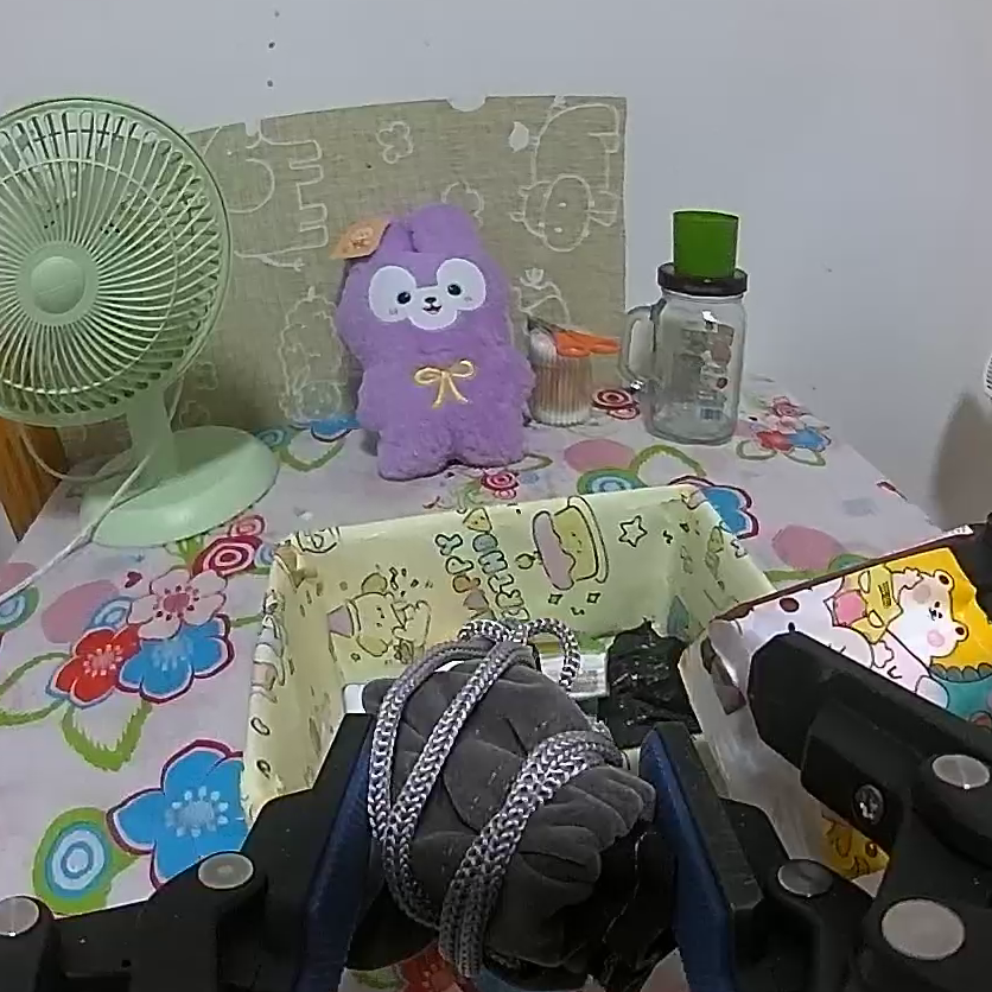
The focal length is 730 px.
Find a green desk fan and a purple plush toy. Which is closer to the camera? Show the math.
Green desk fan: pixel (71, 309), depth: about 35.6 cm
Purple plush toy: pixel (434, 357), depth: about 52.7 cm
Depths: 35.6 < 52.7
Closer to the camera: green desk fan
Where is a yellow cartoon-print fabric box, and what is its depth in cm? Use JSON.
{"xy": [487, 559], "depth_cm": 33.0}
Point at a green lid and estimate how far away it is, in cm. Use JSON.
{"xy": [706, 245], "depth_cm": 50.6}
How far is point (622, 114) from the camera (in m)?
0.56
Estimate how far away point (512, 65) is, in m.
0.52
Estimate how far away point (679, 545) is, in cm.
34.0
